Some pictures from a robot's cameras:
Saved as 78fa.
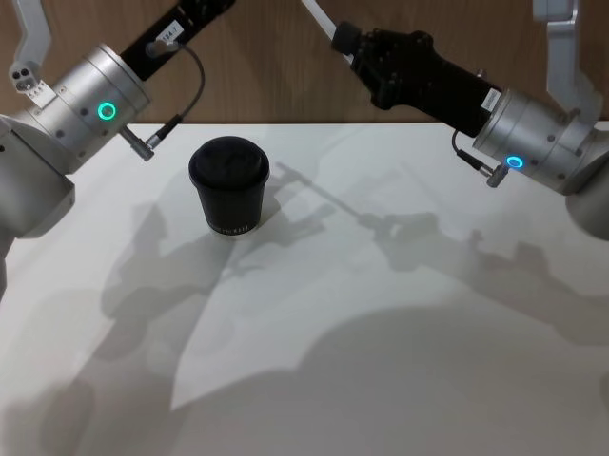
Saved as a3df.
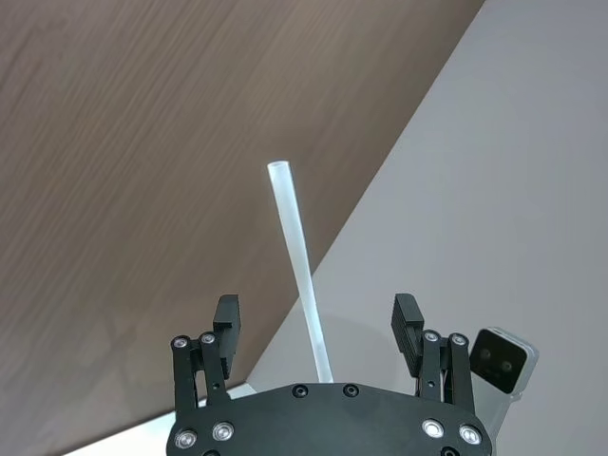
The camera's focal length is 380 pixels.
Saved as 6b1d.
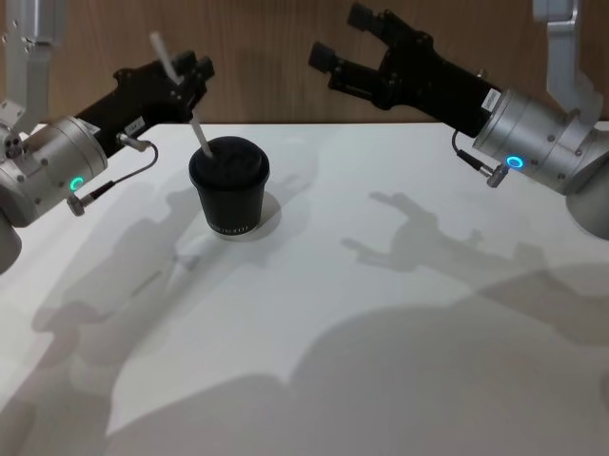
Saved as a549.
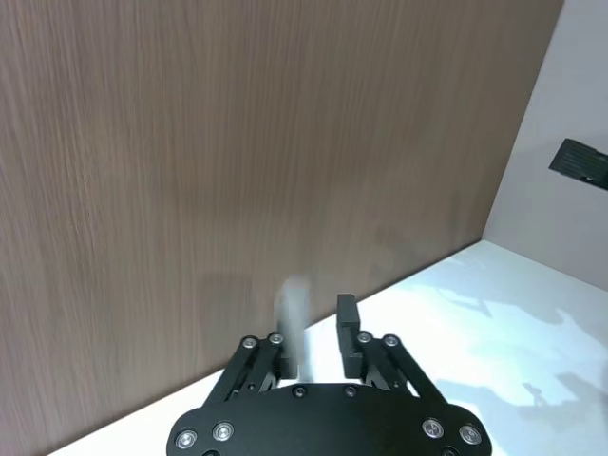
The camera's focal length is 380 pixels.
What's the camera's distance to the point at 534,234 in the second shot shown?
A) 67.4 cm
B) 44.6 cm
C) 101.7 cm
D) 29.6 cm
A
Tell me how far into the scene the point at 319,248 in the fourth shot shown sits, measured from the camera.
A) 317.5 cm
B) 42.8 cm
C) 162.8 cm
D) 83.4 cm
B
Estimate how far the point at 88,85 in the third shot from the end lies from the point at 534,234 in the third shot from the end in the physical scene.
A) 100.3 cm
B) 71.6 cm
B
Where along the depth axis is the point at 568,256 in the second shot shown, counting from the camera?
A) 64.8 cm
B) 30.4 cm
A
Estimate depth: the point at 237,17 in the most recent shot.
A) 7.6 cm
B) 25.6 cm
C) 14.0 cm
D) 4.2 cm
B
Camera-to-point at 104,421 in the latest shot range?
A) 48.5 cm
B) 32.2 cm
B
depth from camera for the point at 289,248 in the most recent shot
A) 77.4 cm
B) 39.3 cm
B
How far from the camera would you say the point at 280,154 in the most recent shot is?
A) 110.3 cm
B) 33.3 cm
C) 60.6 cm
B
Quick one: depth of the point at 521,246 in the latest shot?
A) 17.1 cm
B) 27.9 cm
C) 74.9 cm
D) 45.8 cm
C
